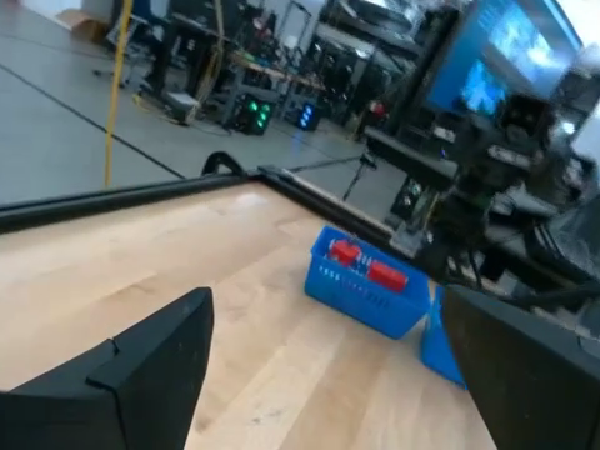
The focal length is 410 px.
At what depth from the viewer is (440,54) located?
1069mm

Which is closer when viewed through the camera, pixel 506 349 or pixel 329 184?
pixel 506 349

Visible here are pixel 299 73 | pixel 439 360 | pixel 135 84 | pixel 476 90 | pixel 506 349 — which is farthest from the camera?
pixel 299 73

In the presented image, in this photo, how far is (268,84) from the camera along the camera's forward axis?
5.140 meters

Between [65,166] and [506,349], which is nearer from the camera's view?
[506,349]

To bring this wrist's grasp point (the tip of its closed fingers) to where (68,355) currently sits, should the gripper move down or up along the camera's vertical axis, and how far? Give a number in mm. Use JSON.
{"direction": "down", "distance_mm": 70}

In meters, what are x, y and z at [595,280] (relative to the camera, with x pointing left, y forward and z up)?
(-0.600, 0.832, -0.113)

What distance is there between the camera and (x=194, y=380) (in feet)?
0.296

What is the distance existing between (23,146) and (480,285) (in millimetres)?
2569

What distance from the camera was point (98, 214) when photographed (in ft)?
1.462

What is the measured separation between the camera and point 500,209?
1.174 meters

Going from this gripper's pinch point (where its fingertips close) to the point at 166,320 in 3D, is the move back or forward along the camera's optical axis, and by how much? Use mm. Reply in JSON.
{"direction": "back", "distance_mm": 27}

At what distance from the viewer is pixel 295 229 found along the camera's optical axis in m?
0.659

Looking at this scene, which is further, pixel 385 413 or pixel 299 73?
pixel 299 73

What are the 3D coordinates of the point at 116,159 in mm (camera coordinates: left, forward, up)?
(1248, 2717, 447)

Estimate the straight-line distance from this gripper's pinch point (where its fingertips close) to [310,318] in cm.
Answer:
34.5

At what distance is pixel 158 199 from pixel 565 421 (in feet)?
1.734

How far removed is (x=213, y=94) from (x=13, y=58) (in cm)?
201.7

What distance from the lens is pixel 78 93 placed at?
11.987 ft

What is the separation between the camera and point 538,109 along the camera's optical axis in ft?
1.594

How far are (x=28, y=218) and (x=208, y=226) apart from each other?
210mm

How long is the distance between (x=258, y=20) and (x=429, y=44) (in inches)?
173.20

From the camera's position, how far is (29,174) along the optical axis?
6.810 feet

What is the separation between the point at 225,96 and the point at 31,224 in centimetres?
479.9

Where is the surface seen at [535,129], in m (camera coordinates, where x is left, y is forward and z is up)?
(-0.280, 0.489, 0.114)

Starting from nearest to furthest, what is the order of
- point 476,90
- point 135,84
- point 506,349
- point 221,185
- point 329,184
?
point 506,349 < point 221,185 < point 476,90 < point 329,184 < point 135,84

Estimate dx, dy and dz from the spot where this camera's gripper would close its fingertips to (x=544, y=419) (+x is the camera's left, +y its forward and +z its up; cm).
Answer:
(-3.6, -3.9, -1.4)
